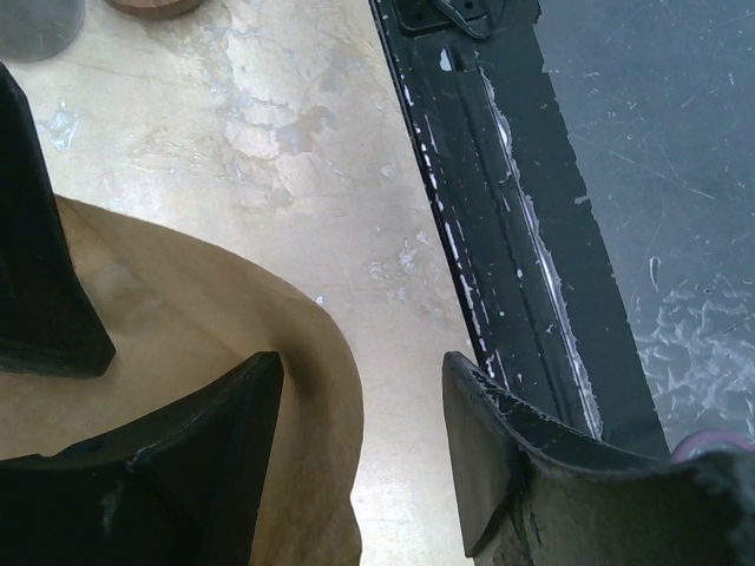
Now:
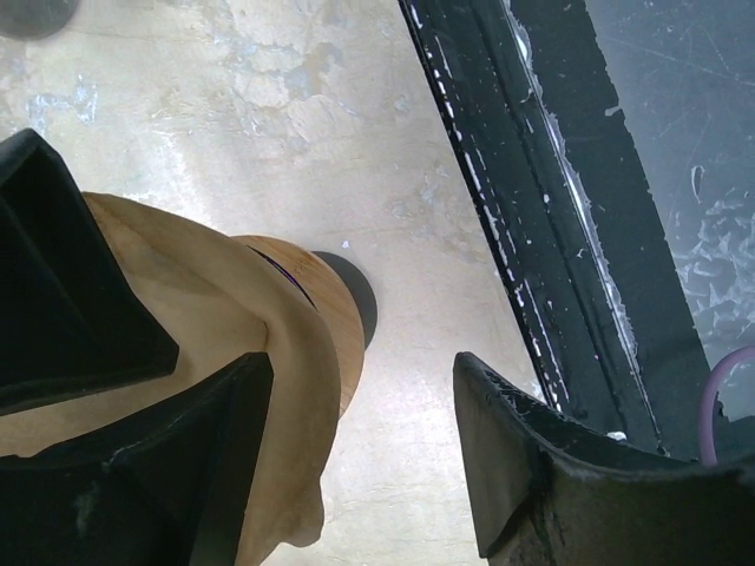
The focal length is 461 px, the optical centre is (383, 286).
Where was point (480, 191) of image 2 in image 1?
[458, 260]
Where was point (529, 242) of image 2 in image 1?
[501, 314]
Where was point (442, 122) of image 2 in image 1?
[426, 191]
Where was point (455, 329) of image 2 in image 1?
[425, 396]
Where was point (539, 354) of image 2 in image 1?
hidden
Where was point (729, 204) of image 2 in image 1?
[682, 294]
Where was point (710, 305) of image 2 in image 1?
[669, 389]
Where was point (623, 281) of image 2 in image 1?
[589, 359]
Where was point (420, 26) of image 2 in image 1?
[411, 104]
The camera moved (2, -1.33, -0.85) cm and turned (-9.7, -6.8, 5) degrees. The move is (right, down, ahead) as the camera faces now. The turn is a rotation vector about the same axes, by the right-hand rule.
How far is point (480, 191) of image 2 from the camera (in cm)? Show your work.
Match in image 1: (458, 260)
Lens distortion: small
Without the rotation = (458, 260) rotated by (9.7, 6.8, -5) degrees = (512, 169)
Shift in x = 512 - 480 = 32 px
Pixels from centre = 512 - 383 = 129 px
Depth = (focal length × move right - pixels from centre × move ahead) / shift = (461 × 2 - 129 × (-0.85)) / 32 = (922 - (-109.65)) / 32 = 1031.65 / 32 = 32.2 cm
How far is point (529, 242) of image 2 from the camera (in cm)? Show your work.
Match in image 1: (501, 314)
Lens distortion: small
Without the rotation = (501, 314) rotated by (9.7, 6.8, -5) degrees = (561, 222)
Shift in x = 561 - 529 = 32 px
Pixels from centre = 561 - 383 = 178 px
Depth = (focal length × move right - pixels from centre × move ahead) / shift = (461 × 2 - 178 × (-0.85)) / 32 = (922 - (-151.3)) / 32 = 1073.3 / 32 = 33.5 cm
